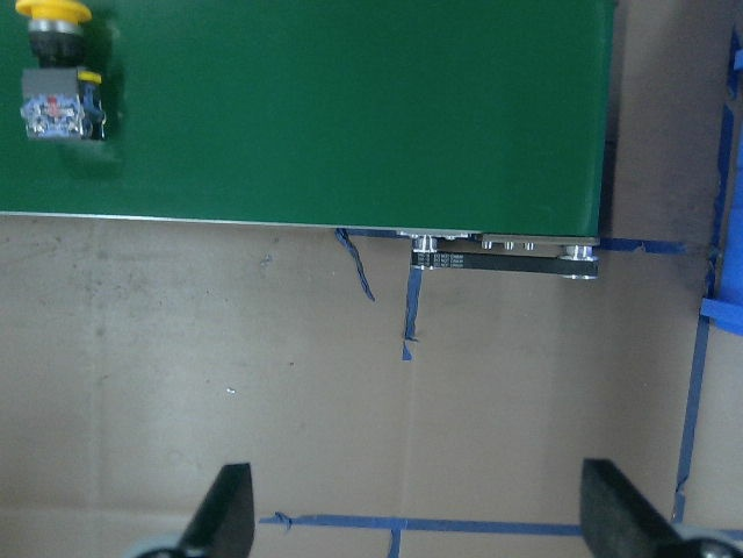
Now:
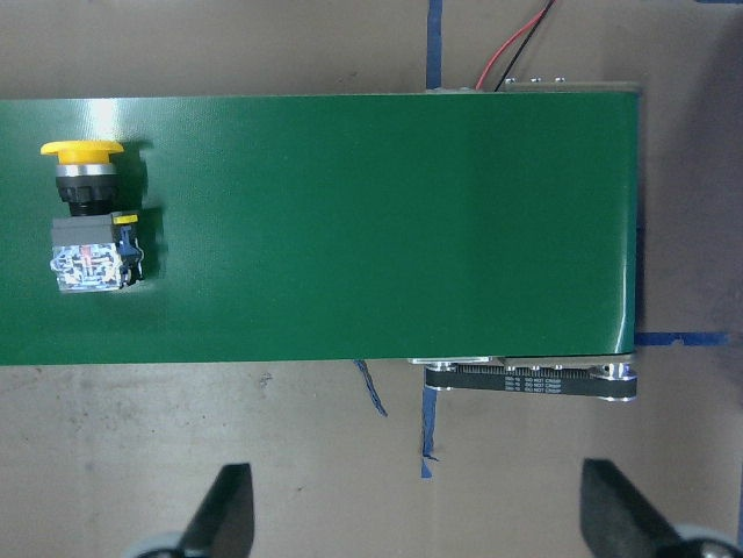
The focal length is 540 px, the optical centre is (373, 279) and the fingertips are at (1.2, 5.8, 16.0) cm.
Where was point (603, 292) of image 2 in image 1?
[574, 172]
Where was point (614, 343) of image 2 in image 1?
[581, 224]
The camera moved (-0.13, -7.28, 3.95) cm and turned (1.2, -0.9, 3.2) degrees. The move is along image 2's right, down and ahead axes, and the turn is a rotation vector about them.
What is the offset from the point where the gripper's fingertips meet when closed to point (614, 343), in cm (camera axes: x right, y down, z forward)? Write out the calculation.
In image 1: (581, 224)
Lens distortion: small
With the camera's turn undone = (581, 224) rotated by (-1.2, 0.9, -3.2) degrees = (587, 223)
Shift in y = 223 - 343 = -120 px
Pixels from centre = 223 - 279 = -56 px
Depth = (focal length * move down - pixels from centre * move ahead) / shift = (540 * (-7.28) - (-56) * 3.95) / (-120) = (-3931.2 - (-221.2)) / (-120) = -3710 / (-120) = 30.9 cm
Right of the camera = (x - centre x) * depth / focal length = (614 - 373) * 30.9 / 540 = 13.8 cm
Down from the camera = (y - centre y) * depth / focal length = (343 - 279) * 30.9 / 540 = 3.7 cm
From the fingertips = (right, down, depth) - fingertips = (13.8, 3.7, 30.9) - (1.2, 5.8, 16.0) = (12.6, -2.1, 14.9) cm
If I closed now, would that point be between the fingertips? no
